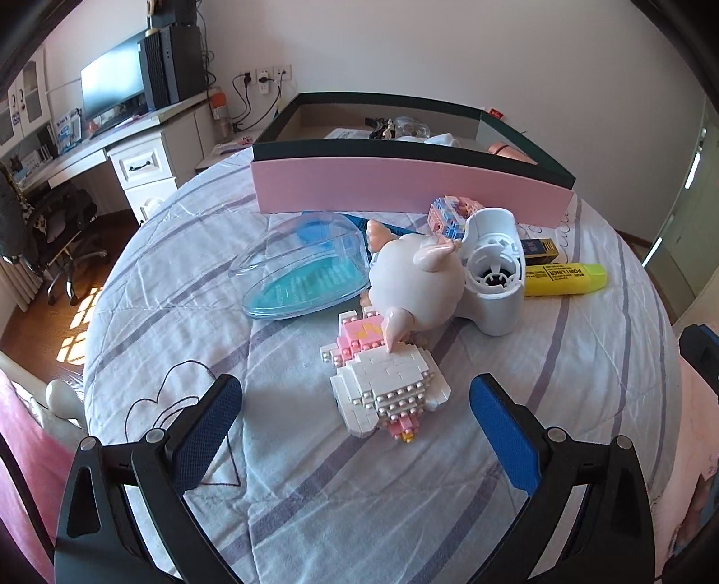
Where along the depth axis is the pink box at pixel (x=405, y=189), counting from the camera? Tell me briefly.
Looks like 200 mm.
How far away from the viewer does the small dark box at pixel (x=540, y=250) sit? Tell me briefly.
Estimated at 171 mm.
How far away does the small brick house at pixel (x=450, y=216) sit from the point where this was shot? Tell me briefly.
Looks like 179 mm.
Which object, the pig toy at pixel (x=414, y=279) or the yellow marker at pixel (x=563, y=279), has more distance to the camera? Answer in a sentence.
I think the yellow marker.
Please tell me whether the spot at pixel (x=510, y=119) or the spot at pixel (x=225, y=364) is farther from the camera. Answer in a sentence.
That's the spot at pixel (x=510, y=119).
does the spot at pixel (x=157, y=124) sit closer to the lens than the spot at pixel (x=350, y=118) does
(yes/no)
No.
